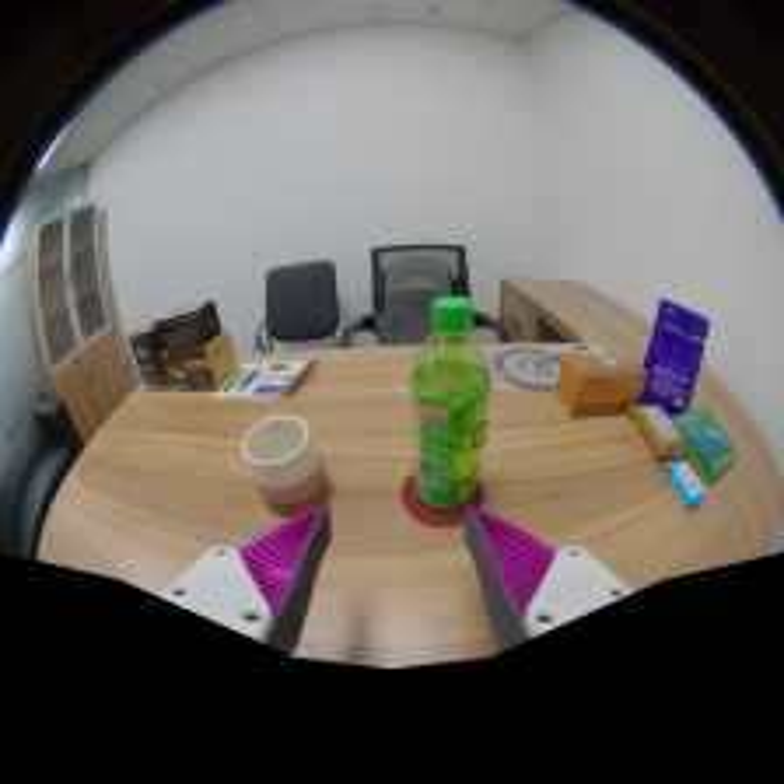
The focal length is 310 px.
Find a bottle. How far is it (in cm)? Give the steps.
Position in the image: (446, 411)
Endpoints: (414, 404), (484, 404)
Size in the image = 484 - 414 = 70 px
Physical size ≈ 5.5 cm
Distance = focal length · physical size / size in the image = 310 · 5.5 / 70 = 24.4 cm
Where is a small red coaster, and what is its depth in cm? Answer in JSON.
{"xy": [428, 516], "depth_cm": 28.7}
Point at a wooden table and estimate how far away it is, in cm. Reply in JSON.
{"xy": [369, 561], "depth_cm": 24.8}
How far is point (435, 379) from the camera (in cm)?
22.5
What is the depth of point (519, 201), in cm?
133.1
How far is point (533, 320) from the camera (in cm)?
95.9
